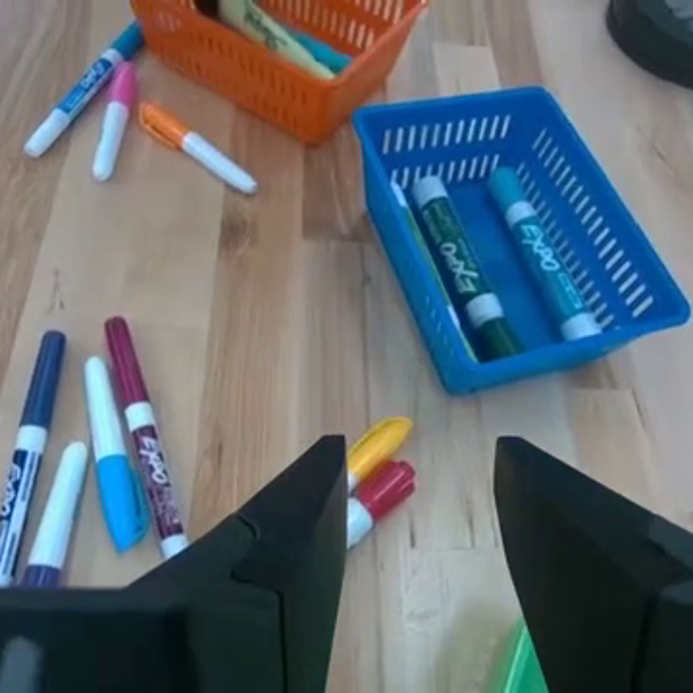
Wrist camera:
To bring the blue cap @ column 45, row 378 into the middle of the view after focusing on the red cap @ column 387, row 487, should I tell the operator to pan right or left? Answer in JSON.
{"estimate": "left"}
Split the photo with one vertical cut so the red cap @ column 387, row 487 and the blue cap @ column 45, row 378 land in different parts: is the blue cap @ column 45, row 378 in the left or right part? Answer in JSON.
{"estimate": "left"}
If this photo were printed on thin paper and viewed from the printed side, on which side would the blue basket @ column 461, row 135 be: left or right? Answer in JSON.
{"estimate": "right"}
